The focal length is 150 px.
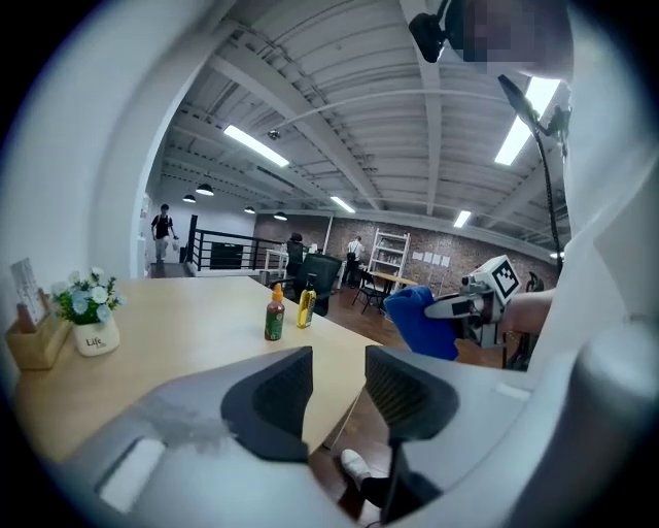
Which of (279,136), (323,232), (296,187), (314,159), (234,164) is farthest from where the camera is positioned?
(323,232)

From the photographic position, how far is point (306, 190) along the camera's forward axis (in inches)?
168.40

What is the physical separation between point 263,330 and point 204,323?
0.199 m

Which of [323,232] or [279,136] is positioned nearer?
[279,136]

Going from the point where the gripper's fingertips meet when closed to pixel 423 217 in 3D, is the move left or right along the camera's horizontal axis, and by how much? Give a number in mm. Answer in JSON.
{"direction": "right", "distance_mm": 2629}

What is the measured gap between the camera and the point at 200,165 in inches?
120.89

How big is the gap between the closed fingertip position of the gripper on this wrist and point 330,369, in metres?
0.348

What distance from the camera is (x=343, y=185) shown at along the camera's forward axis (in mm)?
4149

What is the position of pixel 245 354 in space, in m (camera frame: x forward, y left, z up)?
(0.350, 0.230, -0.231)

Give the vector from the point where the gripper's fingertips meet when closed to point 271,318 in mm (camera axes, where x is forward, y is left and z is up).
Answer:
(316, 186, -96)

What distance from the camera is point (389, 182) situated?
3372 millimetres

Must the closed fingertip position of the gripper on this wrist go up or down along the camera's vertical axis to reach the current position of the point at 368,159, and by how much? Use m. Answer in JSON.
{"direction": "up", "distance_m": 2.179}

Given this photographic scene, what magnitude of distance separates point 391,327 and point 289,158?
4097 mm

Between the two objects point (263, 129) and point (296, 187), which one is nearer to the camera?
point (263, 129)

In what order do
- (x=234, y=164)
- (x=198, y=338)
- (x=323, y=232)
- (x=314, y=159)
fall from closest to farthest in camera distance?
(x=198, y=338) → (x=314, y=159) → (x=234, y=164) → (x=323, y=232)

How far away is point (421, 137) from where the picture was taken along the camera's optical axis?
169.9 cm

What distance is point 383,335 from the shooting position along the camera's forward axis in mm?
2177

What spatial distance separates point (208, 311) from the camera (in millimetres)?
474

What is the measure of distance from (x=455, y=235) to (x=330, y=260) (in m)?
4.436

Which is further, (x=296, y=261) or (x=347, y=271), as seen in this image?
(x=347, y=271)

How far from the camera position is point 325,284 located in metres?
1.583

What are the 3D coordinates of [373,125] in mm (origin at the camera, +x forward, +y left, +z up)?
(1752, -590, 2049)

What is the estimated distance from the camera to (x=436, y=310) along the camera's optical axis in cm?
21.2

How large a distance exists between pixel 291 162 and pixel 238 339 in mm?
4029

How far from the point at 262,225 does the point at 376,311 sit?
20.251 feet

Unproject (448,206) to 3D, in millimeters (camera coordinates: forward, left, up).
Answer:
(2779, -2497, 1299)

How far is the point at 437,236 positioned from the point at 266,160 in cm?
506.4
